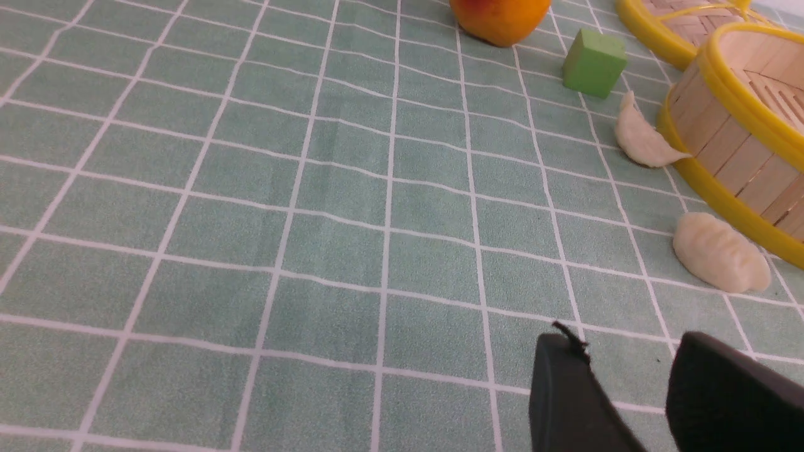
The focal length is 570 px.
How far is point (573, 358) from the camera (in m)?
0.102
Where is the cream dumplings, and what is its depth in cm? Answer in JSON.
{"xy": [643, 138], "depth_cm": 39.0}
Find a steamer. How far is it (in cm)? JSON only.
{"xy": [735, 157], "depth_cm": 36.0}
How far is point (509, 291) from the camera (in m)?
0.275
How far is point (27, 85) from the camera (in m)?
0.282
